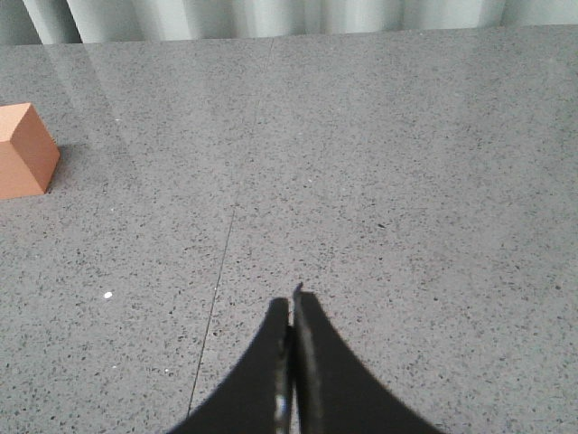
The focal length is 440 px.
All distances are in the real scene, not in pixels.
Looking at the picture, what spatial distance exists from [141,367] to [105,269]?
92 millimetres

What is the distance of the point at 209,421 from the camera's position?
0.210 ft

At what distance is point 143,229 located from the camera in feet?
1.22

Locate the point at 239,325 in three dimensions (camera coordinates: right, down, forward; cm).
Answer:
(-3.1, 8.0, 30.1)

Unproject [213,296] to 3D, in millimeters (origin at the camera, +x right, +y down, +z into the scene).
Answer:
(-52, 64, 319)

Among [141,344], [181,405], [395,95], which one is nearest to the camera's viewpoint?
[181,405]

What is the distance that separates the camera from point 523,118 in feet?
1.46

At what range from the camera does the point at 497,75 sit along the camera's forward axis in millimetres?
508

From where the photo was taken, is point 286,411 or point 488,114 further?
point 488,114

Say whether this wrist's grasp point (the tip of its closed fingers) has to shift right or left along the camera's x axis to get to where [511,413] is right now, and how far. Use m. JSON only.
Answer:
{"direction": "right", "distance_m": 0.123}

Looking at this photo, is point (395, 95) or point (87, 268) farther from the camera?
point (395, 95)

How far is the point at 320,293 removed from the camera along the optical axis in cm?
31.4

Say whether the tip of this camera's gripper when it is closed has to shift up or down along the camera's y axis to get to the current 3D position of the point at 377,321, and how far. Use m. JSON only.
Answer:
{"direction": "down", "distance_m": 0.044}

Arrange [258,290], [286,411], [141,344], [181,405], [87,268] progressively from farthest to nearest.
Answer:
1. [87,268]
2. [258,290]
3. [141,344]
4. [181,405]
5. [286,411]

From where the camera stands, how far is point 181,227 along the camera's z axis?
0.37m

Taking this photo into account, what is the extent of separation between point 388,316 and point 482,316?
0.198 ft

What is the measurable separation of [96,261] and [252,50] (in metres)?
0.37

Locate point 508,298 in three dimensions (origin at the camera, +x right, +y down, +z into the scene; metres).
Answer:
(0.149, 0.062, 0.302)

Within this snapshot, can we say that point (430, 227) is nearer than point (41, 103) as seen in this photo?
Yes

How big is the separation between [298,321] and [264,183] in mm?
310

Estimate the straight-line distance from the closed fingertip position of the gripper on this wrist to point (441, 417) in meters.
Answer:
0.18

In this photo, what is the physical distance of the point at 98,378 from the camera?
0.28 meters

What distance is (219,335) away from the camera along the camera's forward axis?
297 millimetres

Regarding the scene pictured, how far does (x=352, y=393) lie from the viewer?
0.07m

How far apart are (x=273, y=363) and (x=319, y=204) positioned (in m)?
0.30

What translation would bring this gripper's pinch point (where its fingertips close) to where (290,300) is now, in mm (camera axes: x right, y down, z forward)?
(0, 33, 193)

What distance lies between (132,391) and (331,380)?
0.783 feet
